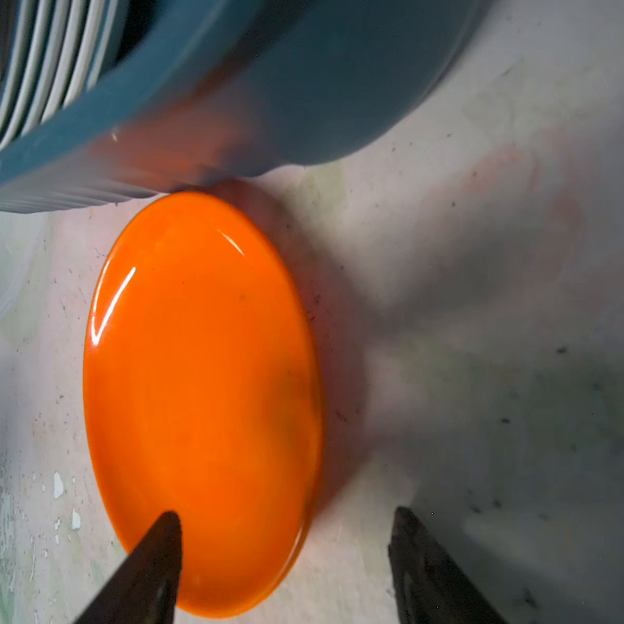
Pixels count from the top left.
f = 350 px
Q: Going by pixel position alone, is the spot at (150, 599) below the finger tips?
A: Yes.
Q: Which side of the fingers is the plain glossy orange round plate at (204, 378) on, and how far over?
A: My estimate is 2.9 centimeters to the left.
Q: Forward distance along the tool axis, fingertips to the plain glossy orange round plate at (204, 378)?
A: Around 5.6 centimeters to go.
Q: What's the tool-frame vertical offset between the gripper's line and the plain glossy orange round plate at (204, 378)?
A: It's 0.6 centimeters up.
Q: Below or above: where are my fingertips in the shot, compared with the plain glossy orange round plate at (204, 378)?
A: In the shot, the fingertips are below the plain glossy orange round plate at (204, 378).
